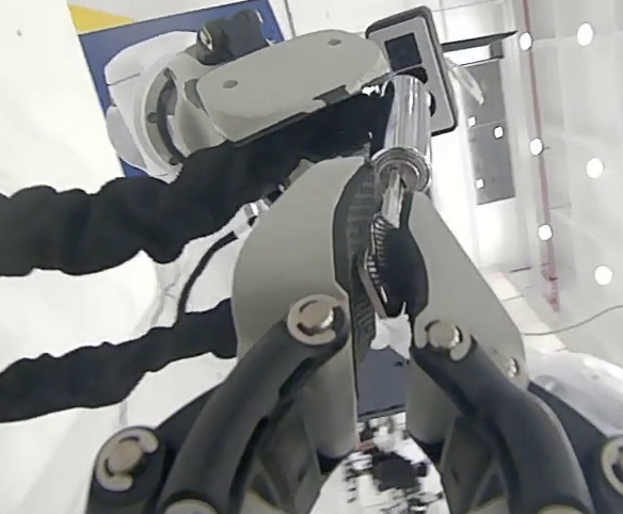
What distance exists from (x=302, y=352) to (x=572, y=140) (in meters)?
7.188

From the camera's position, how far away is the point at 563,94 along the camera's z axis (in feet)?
20.262

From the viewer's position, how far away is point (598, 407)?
0.478 meters

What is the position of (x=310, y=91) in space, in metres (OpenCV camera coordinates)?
(0.000, -0.050, 0.152)

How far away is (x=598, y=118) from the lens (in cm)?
558.9

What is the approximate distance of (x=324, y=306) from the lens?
91 millimetres

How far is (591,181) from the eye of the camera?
5.967 metres

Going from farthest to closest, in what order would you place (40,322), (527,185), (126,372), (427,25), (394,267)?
(527,185) → (40,322) → (427,25) → (126,372) → (394,267)

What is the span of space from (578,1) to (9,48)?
6.720 meters

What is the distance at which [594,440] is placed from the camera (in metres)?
0.076

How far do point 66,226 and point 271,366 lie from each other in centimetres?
10.1

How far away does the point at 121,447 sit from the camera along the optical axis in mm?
80

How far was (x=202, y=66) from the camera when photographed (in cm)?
20.3

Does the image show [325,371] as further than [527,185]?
No

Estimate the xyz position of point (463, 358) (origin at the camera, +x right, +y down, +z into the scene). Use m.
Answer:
(0.027, 0.018, 0.089)

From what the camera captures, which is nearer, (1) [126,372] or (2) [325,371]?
(2) [325,371]

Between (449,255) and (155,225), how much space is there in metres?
0.094

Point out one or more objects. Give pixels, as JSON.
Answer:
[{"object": "key", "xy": [393, 209]}, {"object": "lock", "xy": [406, 133]}]
